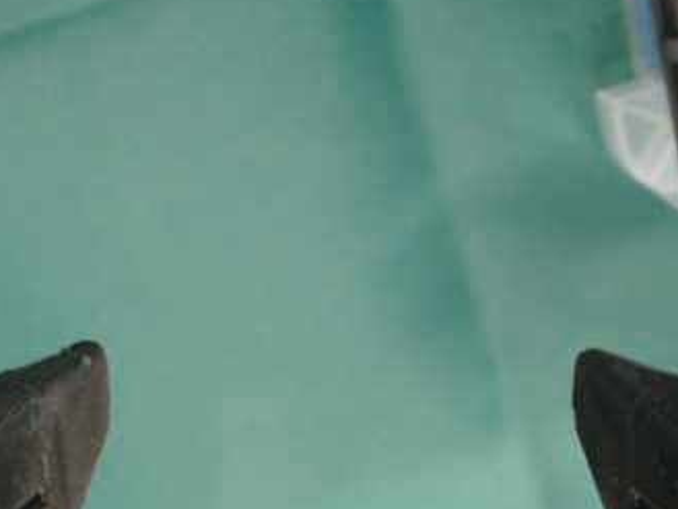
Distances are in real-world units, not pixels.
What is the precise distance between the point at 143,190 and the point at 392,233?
7.6 cm

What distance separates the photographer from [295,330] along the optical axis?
40.3 centimetres

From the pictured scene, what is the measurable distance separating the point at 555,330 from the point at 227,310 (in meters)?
0.105

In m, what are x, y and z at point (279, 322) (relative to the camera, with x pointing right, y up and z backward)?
(-0.018, -0.021, -0.401)

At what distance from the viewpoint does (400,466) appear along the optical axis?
16.58 inches

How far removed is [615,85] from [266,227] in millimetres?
113

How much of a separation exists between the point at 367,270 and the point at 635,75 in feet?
0.328

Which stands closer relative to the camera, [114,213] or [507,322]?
[114,213]

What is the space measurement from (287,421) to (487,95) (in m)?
0.118

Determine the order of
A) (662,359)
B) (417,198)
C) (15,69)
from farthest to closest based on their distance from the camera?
(662,359)
(417,198)
(15,69)

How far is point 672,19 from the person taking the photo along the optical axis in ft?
0.975

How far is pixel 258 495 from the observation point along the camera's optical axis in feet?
1.362

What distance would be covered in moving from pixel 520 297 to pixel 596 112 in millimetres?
62

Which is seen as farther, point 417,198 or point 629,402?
point 417,198

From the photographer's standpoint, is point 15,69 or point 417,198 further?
point 417,198

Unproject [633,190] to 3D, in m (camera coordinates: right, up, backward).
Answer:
(0.092, 0.020, -0.410)

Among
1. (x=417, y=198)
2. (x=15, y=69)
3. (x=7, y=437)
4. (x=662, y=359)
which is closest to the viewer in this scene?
(x=7, y=437)

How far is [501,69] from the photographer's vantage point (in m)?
0.392

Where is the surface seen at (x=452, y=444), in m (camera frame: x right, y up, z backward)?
(0.037, -0.061, -0.422)

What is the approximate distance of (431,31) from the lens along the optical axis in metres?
0.386

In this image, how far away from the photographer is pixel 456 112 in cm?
39.4

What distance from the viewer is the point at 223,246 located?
0.392 metres

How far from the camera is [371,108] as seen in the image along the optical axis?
1.275ft
